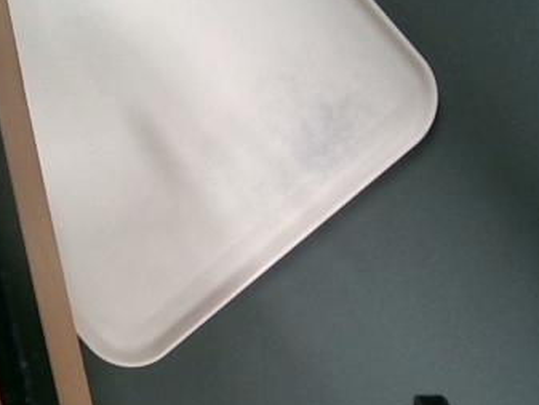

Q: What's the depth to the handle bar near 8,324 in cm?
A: 11.8 cm
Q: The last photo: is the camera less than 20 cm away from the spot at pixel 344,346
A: no
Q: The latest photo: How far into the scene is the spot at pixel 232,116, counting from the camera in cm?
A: 37.2 cm
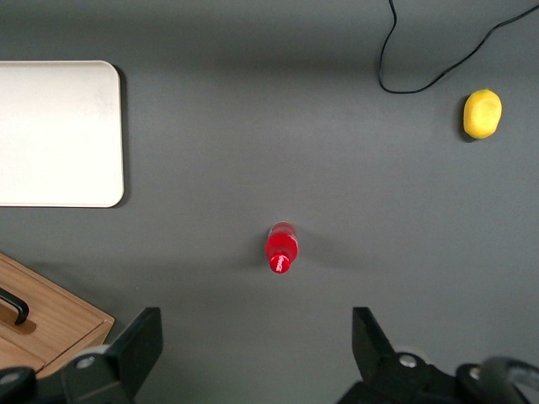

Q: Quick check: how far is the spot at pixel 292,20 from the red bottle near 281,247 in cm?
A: 40.2 cm
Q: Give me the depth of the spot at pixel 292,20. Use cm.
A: 56.9 cm
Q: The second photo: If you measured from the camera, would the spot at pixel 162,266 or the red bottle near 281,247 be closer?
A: the red bottle near 281,247
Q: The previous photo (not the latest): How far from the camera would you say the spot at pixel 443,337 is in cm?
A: 37.5 cm
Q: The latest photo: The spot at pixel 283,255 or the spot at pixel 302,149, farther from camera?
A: the spot at pixel 302,149
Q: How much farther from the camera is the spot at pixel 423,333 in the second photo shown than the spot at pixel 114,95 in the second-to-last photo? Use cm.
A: 24.4 cm
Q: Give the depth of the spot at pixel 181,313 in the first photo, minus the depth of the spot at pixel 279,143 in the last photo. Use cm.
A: -20.6 cm
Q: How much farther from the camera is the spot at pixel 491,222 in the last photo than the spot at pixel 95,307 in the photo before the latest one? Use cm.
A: 20.3 cm
